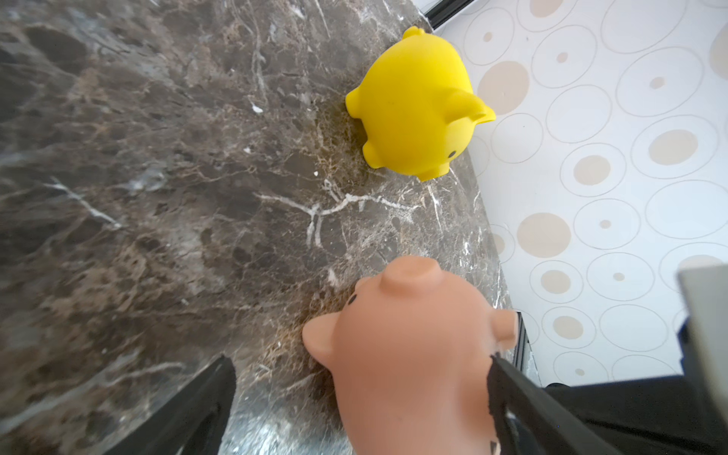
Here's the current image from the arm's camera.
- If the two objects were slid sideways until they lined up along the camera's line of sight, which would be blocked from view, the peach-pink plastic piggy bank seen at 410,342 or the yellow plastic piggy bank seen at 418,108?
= the yellow plastic piggy bank
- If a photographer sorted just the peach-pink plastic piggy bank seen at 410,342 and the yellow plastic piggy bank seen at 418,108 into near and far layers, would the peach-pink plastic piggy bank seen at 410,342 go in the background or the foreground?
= the foreground
